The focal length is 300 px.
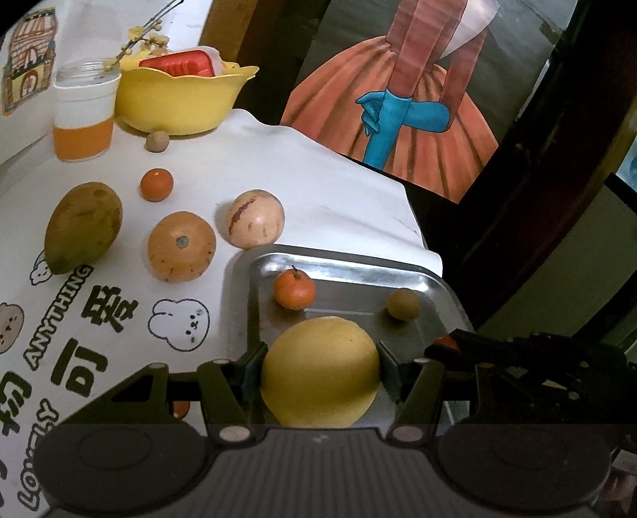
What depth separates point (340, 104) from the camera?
2.112 ft

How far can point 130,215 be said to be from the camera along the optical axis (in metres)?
0.211

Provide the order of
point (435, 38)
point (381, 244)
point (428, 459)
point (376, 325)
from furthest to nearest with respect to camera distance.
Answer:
point (435, 38) → point (381, 244) → point (376, 325) → point (428, 459)

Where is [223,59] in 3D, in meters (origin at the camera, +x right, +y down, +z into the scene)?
(-0.168, -0.374, 0.386)

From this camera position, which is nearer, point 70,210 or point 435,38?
point 70,210

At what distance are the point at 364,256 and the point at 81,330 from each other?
0.750ft

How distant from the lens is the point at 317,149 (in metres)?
0.468

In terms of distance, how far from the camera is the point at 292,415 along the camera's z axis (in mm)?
117

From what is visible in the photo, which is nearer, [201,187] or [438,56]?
[201,187]

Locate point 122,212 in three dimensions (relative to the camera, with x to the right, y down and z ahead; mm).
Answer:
(-141, -45, 172)

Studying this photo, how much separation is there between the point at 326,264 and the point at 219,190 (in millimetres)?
140

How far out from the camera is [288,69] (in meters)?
0.578

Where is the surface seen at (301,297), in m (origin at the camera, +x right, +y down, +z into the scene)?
(-0.013, 0.014, 0.201)

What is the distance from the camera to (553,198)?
1.988ft

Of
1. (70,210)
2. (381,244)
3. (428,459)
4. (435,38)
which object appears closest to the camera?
(428,459)

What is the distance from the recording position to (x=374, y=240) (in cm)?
31.4

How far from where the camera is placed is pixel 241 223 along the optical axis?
21.7 centimetres

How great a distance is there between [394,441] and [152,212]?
0.252 metres

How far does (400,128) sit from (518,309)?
1.913 ft

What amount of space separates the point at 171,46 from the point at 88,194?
0.428m

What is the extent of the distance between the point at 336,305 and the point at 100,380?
17.4 centimetres

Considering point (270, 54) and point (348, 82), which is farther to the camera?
point (348, 82)

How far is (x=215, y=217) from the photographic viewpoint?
252 mm
